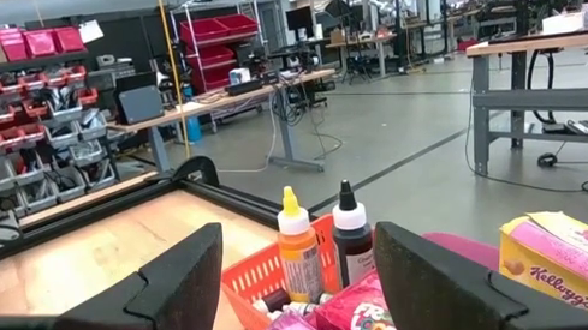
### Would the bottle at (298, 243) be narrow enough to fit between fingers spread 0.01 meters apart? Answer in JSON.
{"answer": false}

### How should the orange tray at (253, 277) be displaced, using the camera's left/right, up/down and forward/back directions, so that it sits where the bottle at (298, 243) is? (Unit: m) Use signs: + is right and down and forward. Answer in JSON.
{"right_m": 0.040, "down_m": -0.038, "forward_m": -0.028}

